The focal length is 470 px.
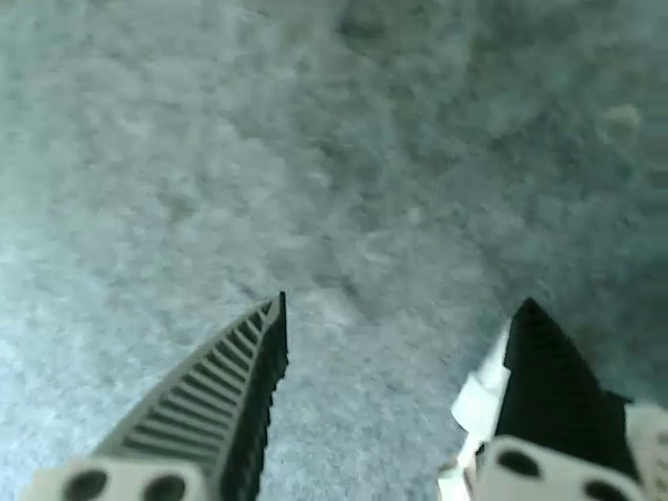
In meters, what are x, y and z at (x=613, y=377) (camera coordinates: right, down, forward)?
(0.100, 0.044, 0.169)

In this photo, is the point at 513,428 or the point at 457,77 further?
the point at 457,77

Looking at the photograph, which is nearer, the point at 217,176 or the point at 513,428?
the point at 513,428

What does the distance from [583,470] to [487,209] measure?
112 mm

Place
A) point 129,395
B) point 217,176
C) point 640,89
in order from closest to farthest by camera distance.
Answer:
point 640,89 → point 217,176 → point 129,395

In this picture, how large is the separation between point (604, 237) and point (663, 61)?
59 millimetres

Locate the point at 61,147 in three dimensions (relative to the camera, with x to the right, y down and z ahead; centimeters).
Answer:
(-12.2, -4.8, 21.3)

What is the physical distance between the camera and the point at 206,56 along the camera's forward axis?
189mm

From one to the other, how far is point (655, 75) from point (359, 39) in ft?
0.327

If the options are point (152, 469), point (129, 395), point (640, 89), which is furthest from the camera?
point (129, 395)

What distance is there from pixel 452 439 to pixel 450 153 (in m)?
0.111

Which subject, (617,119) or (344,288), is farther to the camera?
(344,288)

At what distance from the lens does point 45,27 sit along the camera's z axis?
207 mm

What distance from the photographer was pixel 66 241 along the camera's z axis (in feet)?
0.721

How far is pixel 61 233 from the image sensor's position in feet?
0.721

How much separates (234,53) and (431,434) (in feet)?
0.559

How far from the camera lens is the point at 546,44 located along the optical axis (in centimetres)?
15.9

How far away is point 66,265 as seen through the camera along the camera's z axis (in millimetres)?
222

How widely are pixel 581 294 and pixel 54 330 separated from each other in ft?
0.763

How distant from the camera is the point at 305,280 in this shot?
19.2 centimetres

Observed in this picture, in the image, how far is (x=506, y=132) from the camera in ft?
0.542

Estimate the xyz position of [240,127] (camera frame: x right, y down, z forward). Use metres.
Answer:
(-0.037, -0.050, 0.190)

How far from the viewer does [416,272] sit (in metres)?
0.180
